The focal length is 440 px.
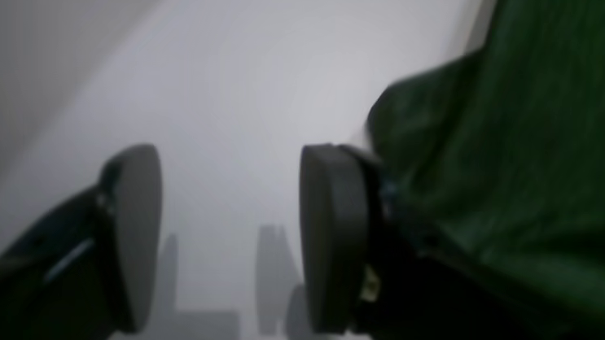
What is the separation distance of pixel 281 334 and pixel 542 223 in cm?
10.4

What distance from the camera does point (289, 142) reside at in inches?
7.69

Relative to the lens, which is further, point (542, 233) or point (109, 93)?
point (109, 93)

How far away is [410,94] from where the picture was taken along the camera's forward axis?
7.32 inches

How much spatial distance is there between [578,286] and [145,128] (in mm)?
194

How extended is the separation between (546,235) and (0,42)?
0.32 m

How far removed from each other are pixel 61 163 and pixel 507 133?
0.22m

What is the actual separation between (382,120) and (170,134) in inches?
4.00

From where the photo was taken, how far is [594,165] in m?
0.16

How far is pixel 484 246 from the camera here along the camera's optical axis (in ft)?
0.55

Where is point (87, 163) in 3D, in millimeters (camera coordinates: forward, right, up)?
(228, -117, 3)

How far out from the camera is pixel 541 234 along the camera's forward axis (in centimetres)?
16.2

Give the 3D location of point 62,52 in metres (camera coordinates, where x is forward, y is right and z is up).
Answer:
(0.254, -0.145, 0.071)

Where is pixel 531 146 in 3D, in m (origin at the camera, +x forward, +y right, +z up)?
(0.170, 0.079, 0.008)

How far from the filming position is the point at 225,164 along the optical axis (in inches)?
7.97

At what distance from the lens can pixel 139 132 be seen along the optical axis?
22.2 centimetres

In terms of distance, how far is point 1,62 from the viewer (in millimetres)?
270

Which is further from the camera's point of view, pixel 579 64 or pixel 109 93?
pixel 109 93

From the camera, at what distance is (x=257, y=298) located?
0.18 metres

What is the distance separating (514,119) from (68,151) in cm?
21.6
